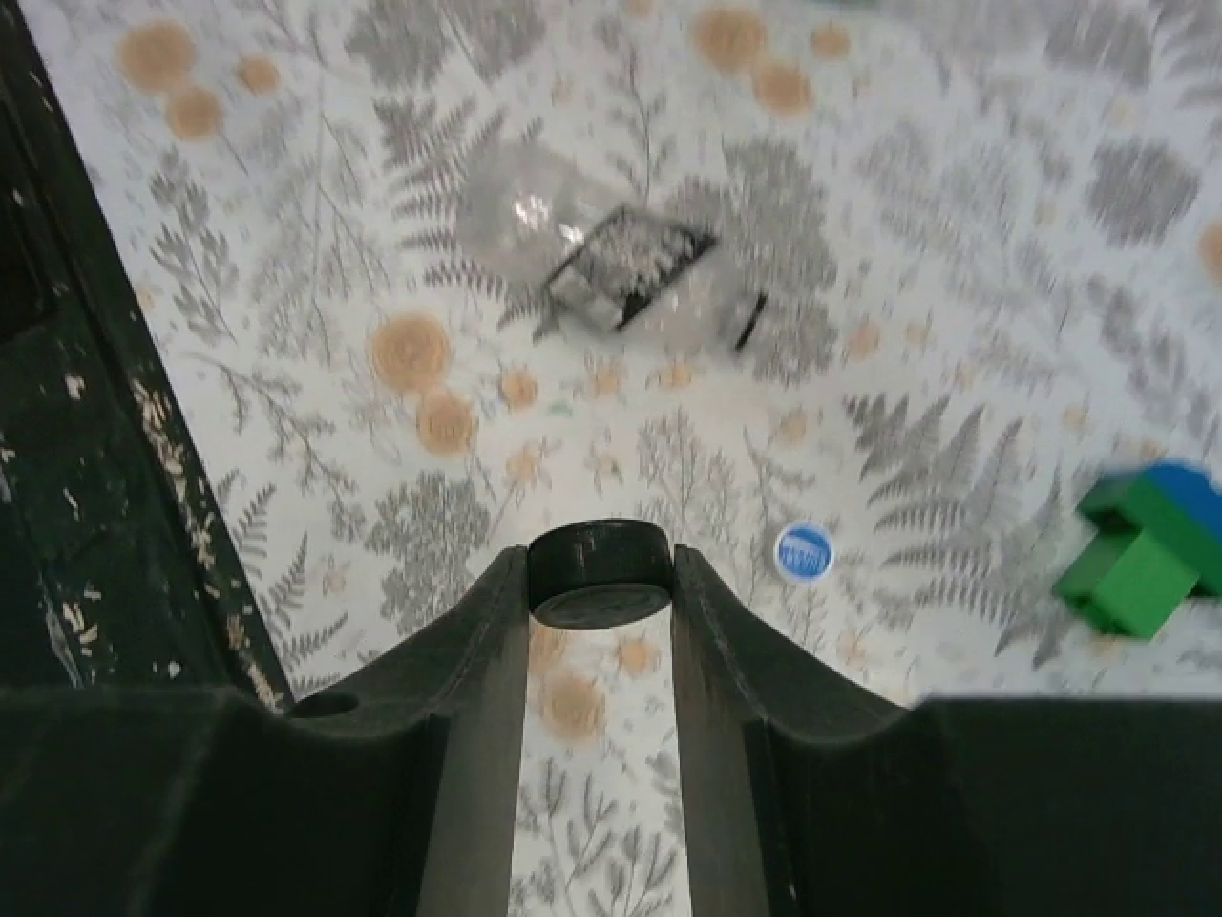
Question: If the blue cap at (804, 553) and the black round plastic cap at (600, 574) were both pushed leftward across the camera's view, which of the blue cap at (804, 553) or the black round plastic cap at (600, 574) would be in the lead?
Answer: the black round plastic cap

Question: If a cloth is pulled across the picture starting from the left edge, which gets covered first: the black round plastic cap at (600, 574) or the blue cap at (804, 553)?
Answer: the black round plastic cap

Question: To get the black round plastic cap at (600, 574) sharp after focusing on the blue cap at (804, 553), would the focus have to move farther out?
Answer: no

